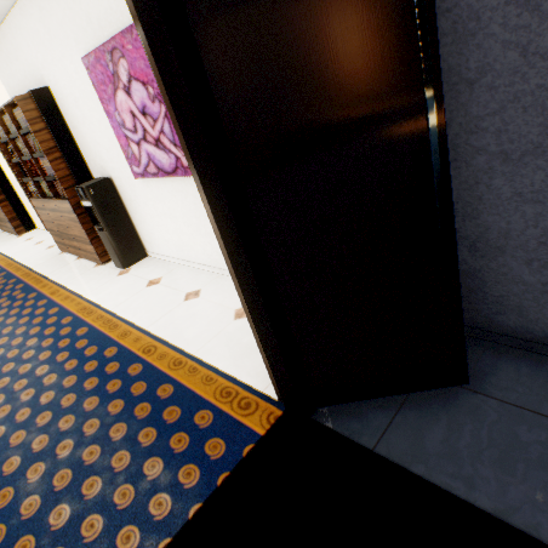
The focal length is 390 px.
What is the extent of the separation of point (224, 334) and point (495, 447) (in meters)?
1.88

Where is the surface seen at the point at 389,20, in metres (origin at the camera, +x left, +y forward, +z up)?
(-0.38, 1.26, 0.85)

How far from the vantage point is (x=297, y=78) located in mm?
1354

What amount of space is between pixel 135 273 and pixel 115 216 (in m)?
0.73

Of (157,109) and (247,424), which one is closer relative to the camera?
(247,424)

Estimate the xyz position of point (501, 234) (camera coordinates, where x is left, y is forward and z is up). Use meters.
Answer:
(-1.09, 1.89, 0.20)

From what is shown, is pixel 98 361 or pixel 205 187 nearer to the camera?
pixel 205 187

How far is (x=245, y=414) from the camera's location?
7.46 feet

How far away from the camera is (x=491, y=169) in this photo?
5.75 feet

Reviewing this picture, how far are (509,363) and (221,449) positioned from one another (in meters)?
1.58

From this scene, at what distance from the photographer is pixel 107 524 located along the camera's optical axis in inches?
75.8

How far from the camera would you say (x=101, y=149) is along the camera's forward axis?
4318mm

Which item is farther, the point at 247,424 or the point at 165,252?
the point at 165,252

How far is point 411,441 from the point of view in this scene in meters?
1.87

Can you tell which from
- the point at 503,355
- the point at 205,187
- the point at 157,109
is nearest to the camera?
the point at 205,187

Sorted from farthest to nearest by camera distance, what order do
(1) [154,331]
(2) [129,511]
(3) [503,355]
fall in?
(1) [154,331] → (3) [503,355] → (2) [129,511]

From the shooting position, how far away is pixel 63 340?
3659 millimetres

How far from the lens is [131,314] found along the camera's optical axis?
12.3 feet

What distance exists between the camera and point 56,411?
9.10 feet

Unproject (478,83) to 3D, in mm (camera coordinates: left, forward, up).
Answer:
(-849, 1598, 801)

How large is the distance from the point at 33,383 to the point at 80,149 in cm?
293

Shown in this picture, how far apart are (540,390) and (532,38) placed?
154cm
